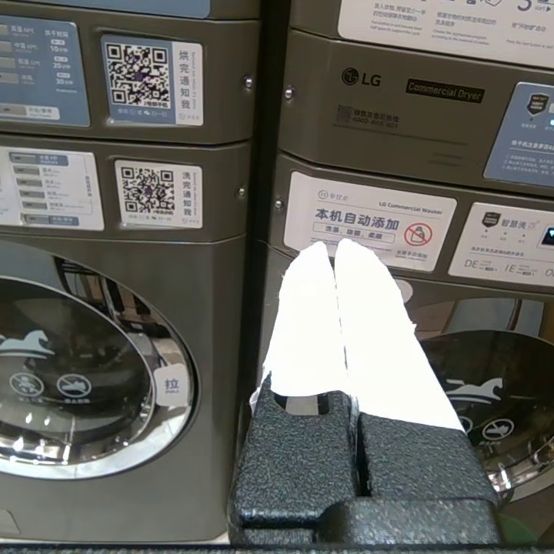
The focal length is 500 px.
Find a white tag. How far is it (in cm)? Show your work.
Location: (393, 220)
Edge pixels: (288, 209), (445, 236)
Span in the image = √((445 - 288)² + (236 - 209)²) = 159 px
Physical span ≈ 18.7 cm
Depth = focal length × physical span / span in the image = 500 × 18.7 / 159 = 58.8 cm
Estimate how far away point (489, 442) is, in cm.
85.7
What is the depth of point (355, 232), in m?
0.595
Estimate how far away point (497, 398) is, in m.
0.794
